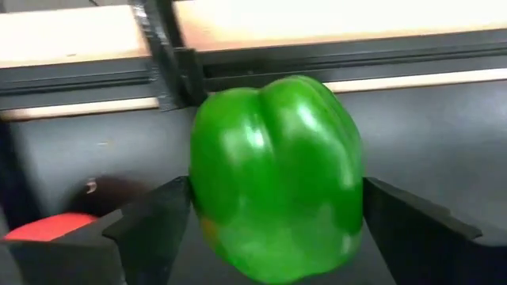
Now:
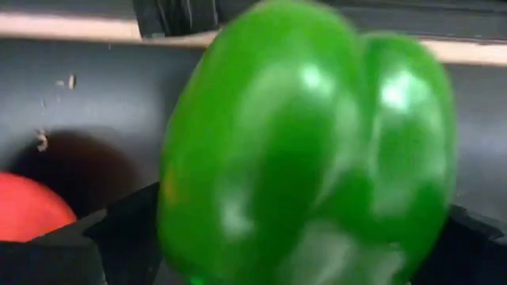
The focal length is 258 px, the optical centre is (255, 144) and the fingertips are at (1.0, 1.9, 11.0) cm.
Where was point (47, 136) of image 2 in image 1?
[97, 182]
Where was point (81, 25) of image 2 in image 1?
[114, 104]
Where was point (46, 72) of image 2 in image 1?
[90, 138]
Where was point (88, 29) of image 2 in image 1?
[119, 105]
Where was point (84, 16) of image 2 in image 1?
[116, 97]
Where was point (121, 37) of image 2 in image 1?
[144, 108]
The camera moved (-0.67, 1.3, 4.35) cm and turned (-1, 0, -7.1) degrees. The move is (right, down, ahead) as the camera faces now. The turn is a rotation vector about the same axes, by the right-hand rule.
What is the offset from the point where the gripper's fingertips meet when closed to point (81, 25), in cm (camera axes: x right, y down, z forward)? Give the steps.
Same point in image 1: (114, 104)
Lens distortion: small
Without the rotation = (114, 104) rotated by (1, 0, 7.1) degrees = (120, 82)
Disparity in y = 82 - 25 = 57 px
Pixels from centre = 82 - 144 = -62 px
Depth = (focal length · move down - pixels from centre · move ahead) / disparity = (258 · 1.3 - (-62) · 4.35) / 57 = (335.4 - (-269.7)) / 57 = 605.1 / 57 = 10.6 cm
Right of the camera = (x - centre x) · depth / focal length = (81 - 255) · 10.6 / 258 = -7.1 cm
Down from the camera = (y - centre y) · depth / focal length = (25 - 144) · 10.6 / 258 = -4.9 cm
Offset = (right, down, depth) - fingertips = (-7.1, -4.9, 10.6) - (1.0, 1.9, 11.0) = (-8.1, -6.8, -0.4) cm
If I closed now, would that point be between the fingertips? no
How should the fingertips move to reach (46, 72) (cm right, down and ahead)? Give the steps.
Same point in image 1: (90, 138)
Lens distortion: small
Without the rotation = (90, 138) rotated by (1, 0, 7.1) degrees = (92, 113)
Disparity in x = 92 - 46 = 46 px
Pixels from centre = 92 - 255 = -163 px
Depth = (focal length · move right - pixels from centre · move ahead) / disparity = (258 · (-0.67) - (-163) · 4.35) / 46 = (-172.86 - (-709.05)) / 46 = 536.19 / 46 = 11.7 cm
Right of the camera = (x - centre x) · depth / focal length = (46 - 255) · 11.7 / 258 = -9.5 cm
Down from the camera = (y - centre y) · depth / focal length = (72 - 144) · 11.7 / 258 = -3.3 cm
Offset = (right, down, depth) - fingertips = (-9.5, -3.3, 11.7) - (1.0, 1.9, 11.0) = (-10.5, -5.2, 0.7) cm
If I closed now, would that point be between the fingertips? no
